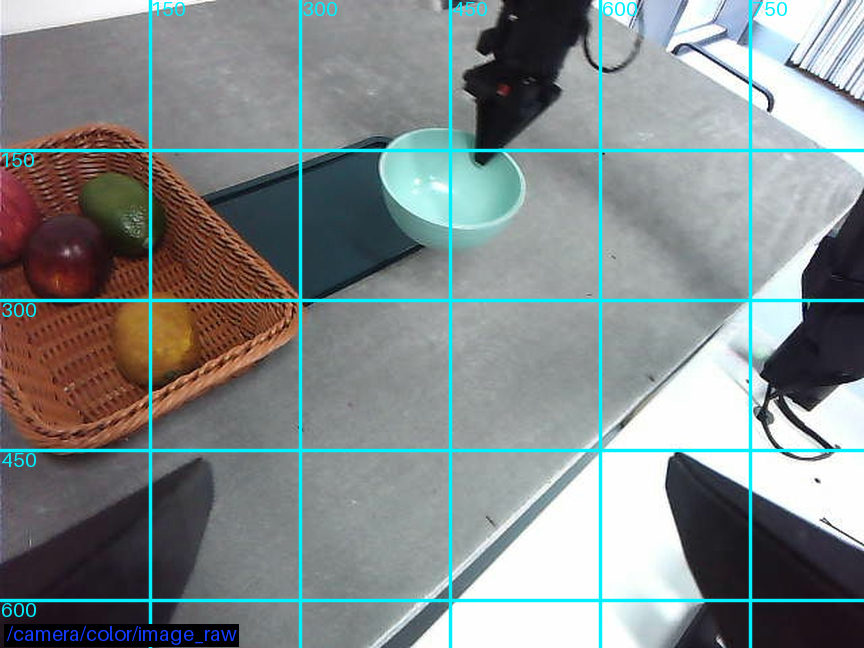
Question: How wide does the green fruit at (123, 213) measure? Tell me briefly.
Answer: Looks like 48 mm.

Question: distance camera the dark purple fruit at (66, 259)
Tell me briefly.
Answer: I'd estimate 450 mm.

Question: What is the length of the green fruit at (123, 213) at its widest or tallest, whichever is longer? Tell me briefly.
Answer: Estimated 74 mm.

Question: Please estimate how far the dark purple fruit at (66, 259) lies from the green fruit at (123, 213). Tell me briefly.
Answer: It comes to 60 mm.

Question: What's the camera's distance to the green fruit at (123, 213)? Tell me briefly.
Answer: It's about 490 mm away.

